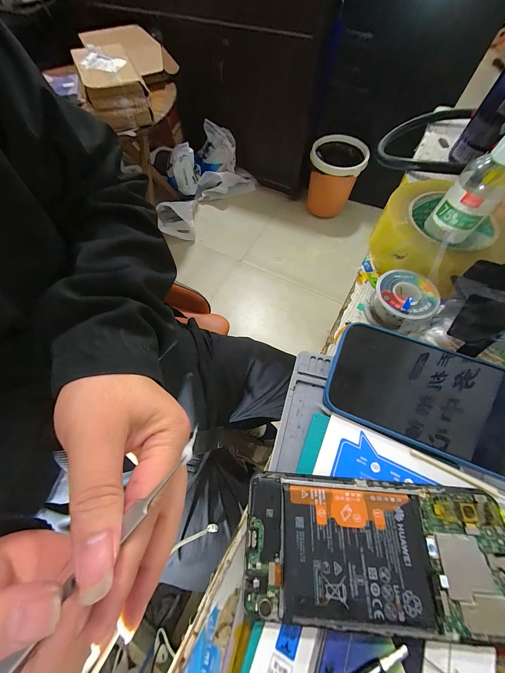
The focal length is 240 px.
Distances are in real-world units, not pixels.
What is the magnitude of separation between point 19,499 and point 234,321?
3.036 ft

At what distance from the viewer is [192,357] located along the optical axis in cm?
42.3

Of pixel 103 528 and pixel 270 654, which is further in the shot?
pixel 270 654

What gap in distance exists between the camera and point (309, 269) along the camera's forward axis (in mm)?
1242

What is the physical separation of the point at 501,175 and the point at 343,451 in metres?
0.245

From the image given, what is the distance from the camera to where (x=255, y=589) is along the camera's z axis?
0.140 m

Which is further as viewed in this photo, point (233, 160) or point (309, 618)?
point (233, 160)

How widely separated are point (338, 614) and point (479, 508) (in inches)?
4.36

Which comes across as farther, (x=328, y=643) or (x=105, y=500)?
(x=328, y=643)

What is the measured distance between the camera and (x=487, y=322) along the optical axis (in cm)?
17.8

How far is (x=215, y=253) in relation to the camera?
1.269 meters

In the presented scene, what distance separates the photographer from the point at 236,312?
111.2cm

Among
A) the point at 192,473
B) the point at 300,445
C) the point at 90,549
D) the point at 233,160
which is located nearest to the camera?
the point at 90,549

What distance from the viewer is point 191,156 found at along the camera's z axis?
1215 mm

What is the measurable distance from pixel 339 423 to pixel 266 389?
28.6cm

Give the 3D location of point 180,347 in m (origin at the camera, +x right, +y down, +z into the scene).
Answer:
(-0.128, 0.020, 0.421)

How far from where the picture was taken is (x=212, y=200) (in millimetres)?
1414

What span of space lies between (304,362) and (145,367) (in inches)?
5.32

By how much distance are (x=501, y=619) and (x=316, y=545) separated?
0.105m

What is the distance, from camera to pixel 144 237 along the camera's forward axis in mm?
228

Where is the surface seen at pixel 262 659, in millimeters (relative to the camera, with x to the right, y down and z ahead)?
(6, 181, 132)

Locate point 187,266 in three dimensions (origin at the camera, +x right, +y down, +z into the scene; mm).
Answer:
(-332, -360, 1204)

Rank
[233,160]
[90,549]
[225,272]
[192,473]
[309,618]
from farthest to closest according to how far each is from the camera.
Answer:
[233,160] → [225,272] → [192,473] → [309,618] → [90,549]
